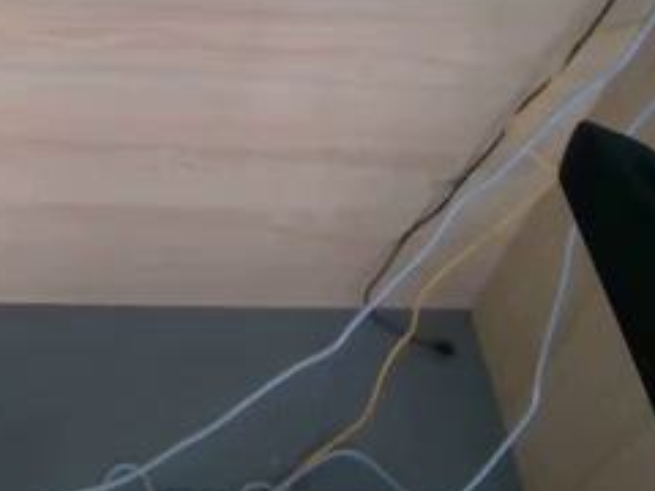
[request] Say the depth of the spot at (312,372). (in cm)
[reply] 134.2 cm
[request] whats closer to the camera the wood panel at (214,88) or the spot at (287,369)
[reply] the wood panel at (214,88)
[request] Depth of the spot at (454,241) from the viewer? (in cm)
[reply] 133.0 cm
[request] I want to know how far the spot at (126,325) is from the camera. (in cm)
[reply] 131.4 cm
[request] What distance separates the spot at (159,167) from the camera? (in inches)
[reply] 43.9 in
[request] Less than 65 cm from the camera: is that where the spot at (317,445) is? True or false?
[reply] false
